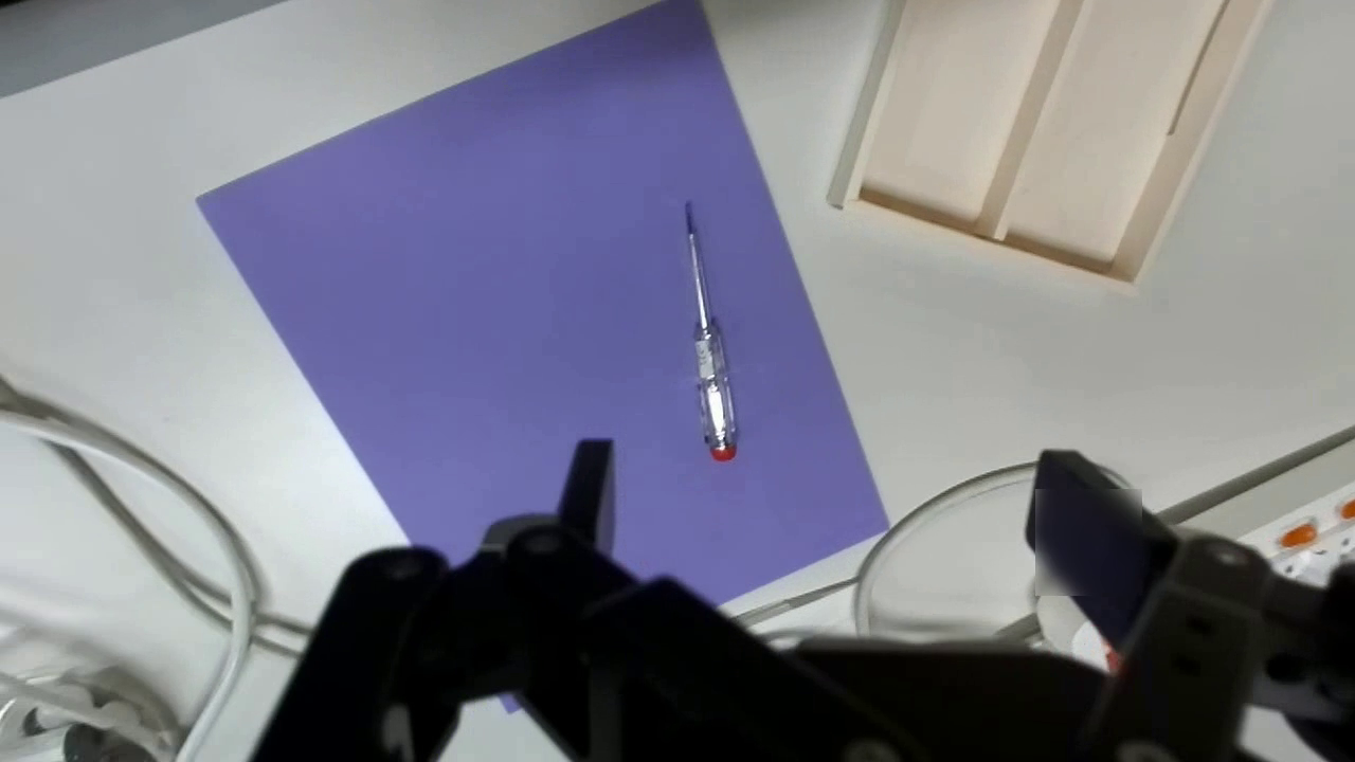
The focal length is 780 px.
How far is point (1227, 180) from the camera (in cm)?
44.7
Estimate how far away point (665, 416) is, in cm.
43.8
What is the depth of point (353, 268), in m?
0.39
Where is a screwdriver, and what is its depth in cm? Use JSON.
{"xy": [712, 374], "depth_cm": 42.6}
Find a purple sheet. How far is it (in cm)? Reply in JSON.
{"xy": [458, 245], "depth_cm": 39.3}
